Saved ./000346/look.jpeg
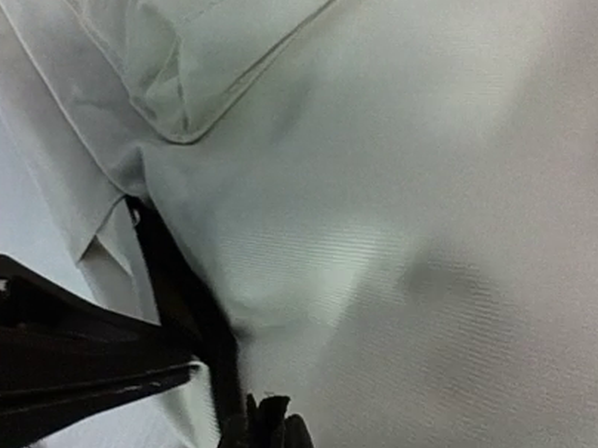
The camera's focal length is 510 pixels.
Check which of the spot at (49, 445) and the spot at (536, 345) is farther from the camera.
The spot at (49, 445).
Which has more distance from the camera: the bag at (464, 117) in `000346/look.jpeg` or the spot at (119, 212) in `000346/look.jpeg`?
The spot at (119, 212) in `000346/look.jpeg`.
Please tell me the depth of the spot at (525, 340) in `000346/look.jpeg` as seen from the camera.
0.132 meters.
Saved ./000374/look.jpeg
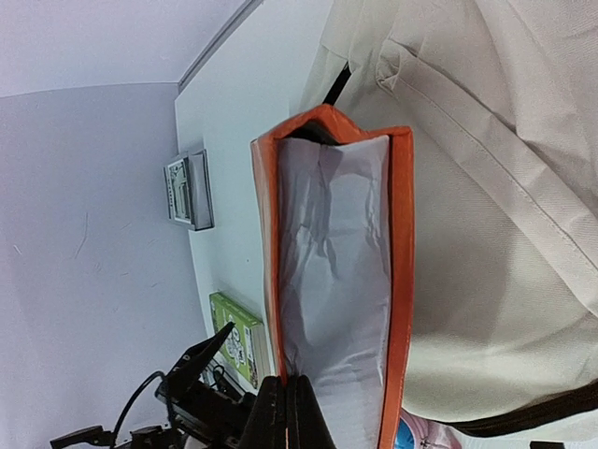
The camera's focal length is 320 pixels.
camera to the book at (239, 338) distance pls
0.552 meters.
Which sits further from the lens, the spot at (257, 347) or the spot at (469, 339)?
The spot at (257, 347).
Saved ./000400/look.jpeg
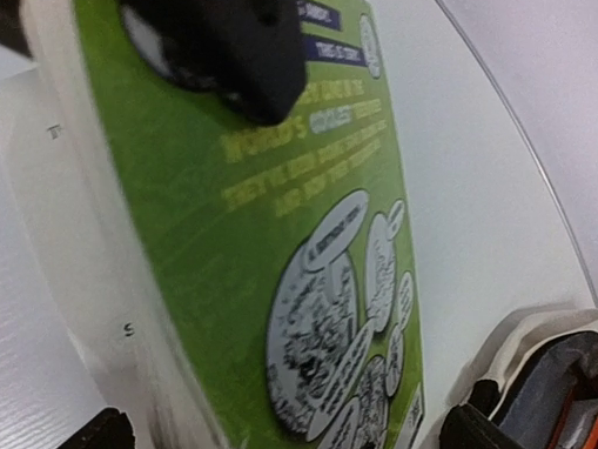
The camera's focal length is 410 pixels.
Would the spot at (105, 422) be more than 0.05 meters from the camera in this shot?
Yes.
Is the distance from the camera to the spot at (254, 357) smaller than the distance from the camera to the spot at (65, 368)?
Yes.
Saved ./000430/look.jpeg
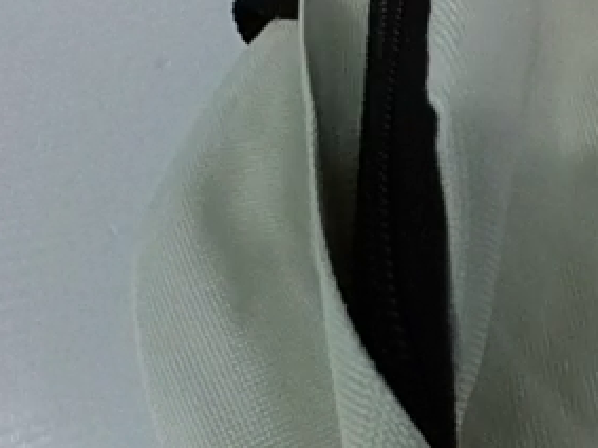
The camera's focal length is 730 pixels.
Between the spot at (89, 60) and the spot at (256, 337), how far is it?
0.114 meters.
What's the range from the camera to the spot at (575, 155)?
0.196 meters.
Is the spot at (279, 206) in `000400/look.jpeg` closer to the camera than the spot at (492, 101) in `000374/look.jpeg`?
Yes.
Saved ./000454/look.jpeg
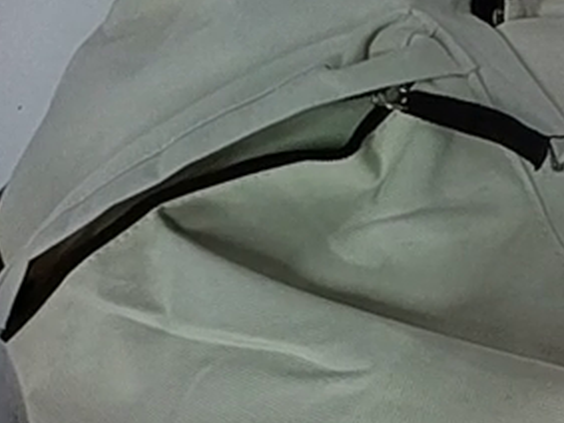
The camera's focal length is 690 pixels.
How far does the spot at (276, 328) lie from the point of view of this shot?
0.204 meters.
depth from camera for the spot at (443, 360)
0.180 meters.
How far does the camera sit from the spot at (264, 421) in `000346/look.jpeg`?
0.088 meters.
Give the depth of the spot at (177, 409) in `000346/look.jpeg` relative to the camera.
0.169 meters.
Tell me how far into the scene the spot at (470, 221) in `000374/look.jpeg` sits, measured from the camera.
0.186 meters.
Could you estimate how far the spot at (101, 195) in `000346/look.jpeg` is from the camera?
0.181 meters.
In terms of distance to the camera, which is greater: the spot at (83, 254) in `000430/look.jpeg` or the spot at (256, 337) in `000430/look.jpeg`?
The spot at (83, 254) in `000430/look.jpeg`.
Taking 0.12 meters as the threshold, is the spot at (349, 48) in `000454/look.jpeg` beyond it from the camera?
Yes.
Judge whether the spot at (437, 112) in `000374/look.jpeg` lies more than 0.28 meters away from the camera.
No.
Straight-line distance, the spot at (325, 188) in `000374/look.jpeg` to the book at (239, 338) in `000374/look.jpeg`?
0.516 meters.
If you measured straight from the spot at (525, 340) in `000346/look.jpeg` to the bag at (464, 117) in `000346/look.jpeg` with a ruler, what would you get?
0.065 meters.
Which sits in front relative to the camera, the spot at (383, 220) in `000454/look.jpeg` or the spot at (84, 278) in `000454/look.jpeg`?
The spot at (383, 220) in `000454/look.jpeg`.
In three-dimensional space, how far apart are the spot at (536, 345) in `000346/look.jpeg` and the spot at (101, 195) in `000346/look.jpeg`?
0.156 meters.
